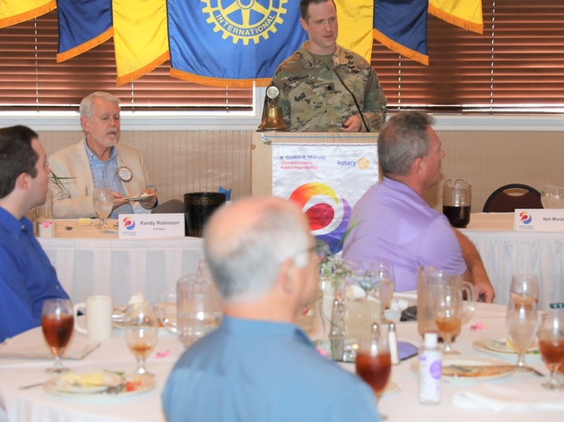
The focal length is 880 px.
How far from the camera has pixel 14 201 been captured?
2873 mm

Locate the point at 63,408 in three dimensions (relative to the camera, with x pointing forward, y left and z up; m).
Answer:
(1.89, 0.46, -0.42)

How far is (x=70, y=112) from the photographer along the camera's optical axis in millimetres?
6598

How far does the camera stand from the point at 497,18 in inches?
260

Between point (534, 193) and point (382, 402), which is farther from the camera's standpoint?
point (534, 193)

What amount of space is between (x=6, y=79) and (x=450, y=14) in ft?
10.8

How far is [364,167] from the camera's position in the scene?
374cm

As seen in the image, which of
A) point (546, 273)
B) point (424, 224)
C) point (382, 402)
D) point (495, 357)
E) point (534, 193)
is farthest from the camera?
point (534, 193)

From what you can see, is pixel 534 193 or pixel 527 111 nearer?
pixel 534 193

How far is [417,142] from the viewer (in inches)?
124

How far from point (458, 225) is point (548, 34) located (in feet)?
9.79

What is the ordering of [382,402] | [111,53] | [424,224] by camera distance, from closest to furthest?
[382,402] → [424,224] → [111,53]

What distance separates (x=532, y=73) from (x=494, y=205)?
1.81 m

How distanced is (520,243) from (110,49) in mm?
3550

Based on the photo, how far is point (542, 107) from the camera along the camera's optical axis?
6.76 m

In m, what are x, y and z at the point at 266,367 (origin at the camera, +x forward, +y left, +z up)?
(1.41, 0.02, -0.25)

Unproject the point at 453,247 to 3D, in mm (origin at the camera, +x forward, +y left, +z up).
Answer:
(3096, -607, -129)

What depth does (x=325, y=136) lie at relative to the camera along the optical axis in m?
3.77

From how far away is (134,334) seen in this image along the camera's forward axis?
2.06 metres

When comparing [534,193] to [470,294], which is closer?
[470,294]

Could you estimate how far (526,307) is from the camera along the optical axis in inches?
81.1

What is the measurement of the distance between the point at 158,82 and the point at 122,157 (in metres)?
1.67

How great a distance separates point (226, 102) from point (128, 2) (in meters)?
1.02
